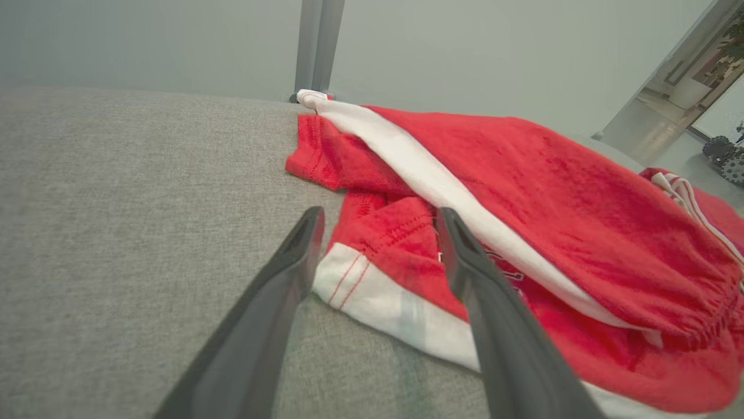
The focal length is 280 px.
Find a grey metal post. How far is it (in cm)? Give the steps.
Location: (317, 46)
Edges: (298, 43), (335, 47)
Size in pixels = sqrt((335 - 298)**2 + (47 - 43)**2) = 37 px
True size ~ 6.9 cm
Distance from the camera = focal length * true size / size in pixels = 280 * 6.9 / 37 = 52.2 cm
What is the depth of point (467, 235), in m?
0.09
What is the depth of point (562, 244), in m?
0.14
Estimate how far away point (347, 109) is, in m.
0.20
